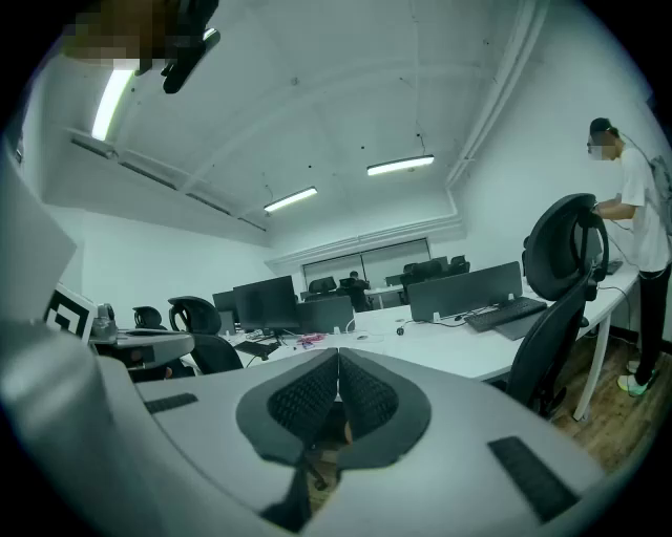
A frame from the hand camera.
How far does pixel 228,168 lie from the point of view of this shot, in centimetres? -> Approx. 231.0 centimetres
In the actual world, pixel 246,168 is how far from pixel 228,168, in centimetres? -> Approx. 33.9 centimetres
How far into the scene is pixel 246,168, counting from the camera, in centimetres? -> Approx. 246.6 centimetres
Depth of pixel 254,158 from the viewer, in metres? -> Approx. 2.308 metres
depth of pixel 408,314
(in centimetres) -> Approx. 117.7 centimetres
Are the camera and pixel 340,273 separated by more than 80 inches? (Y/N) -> Y
